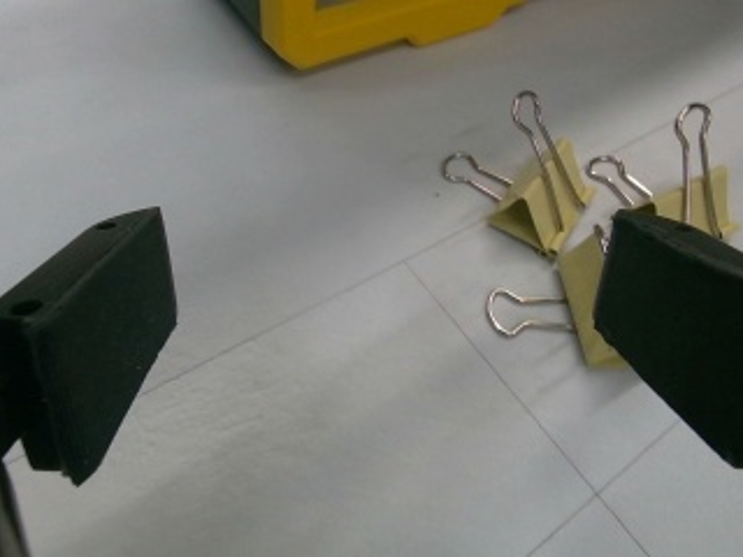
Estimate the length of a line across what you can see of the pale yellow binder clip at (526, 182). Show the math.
Physical span ≈ 4.3 cm
Edges: (487, 218), (570, 144)
Span in pixels = √((570 - 487)² + (218 - 144)²) = 111 px
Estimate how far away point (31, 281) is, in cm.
7.0
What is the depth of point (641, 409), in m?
0.157
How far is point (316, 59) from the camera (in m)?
0.218
